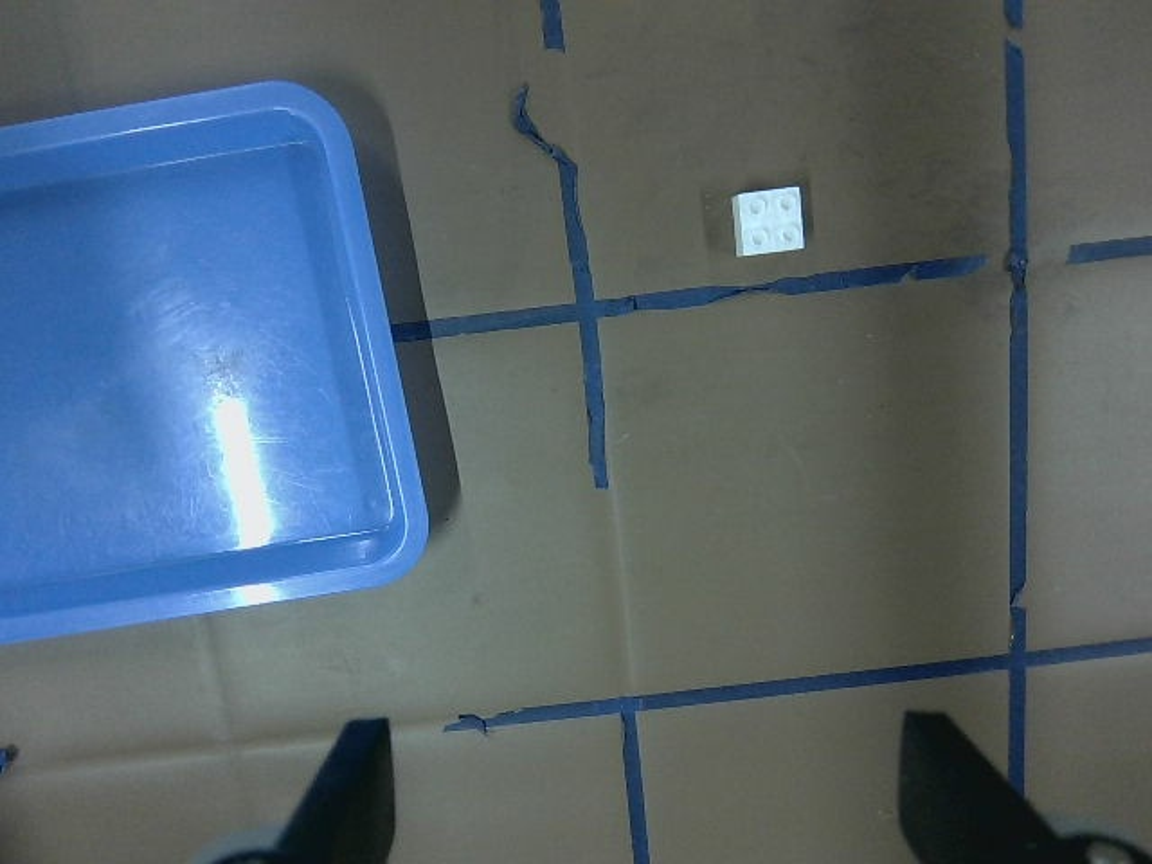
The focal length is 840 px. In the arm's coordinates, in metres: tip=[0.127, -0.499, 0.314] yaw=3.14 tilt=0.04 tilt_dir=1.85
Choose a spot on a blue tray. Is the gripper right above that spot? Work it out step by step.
Blue tray: pixel (206, 436)
Going straight down, the gripper lands at: (596, 453)
Gap right in the image ≈ -0.219 m
Gap up in the image ≈ 0.016 m
Image right, in the arm's axes = (cos(yaw), sin(yaw)) = (cos(3.14), sin(3.14)) = (-1.000, 0.002)
Image up, in the arm's axes = (-sin(yaw), cos(yaw)) = (-0.002, -1.000)
Move = gap right · image right + gap up · image up = -0.219 · (-1.000, 0.002) + 0.016 · (-0.002, -1.000) = (0.219, -0.016) m
Goal = tip + move = (0.127, -0.499) + (0.219, -0.016) = (0.346, -0.515) m
Length of the move = √(0.219² + (-0.016)²) = 0.220 m
Lined up (within 0.02 m)? 0.220 ≥ 0.02, so no
